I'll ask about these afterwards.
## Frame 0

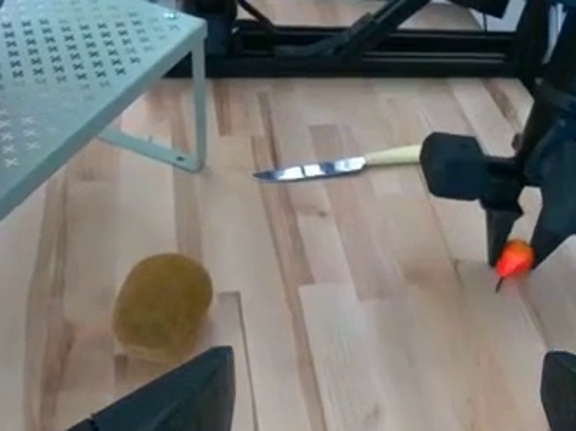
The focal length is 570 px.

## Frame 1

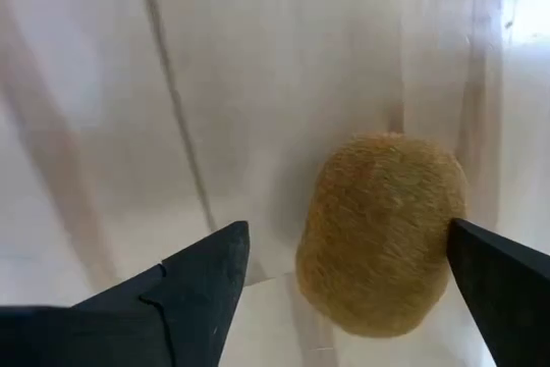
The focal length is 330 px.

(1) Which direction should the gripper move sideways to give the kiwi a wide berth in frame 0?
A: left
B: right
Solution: B
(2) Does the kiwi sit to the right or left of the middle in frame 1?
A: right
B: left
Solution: A
